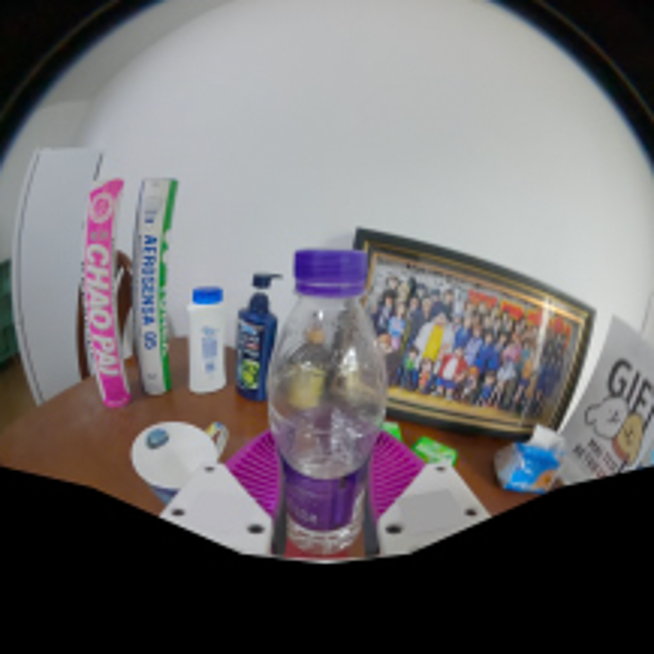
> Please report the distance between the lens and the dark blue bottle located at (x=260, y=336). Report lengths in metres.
Roughly 0.436m
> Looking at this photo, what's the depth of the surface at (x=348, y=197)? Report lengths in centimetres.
Roughly 50.3cm
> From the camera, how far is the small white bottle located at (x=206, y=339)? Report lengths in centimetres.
Roughly 43.4cm
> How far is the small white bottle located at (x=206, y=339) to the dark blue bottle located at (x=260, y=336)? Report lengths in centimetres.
Roughly 10.2cm
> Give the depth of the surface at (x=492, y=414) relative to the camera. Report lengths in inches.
Roughly 17.9in
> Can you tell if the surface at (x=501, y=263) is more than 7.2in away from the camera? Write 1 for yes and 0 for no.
1
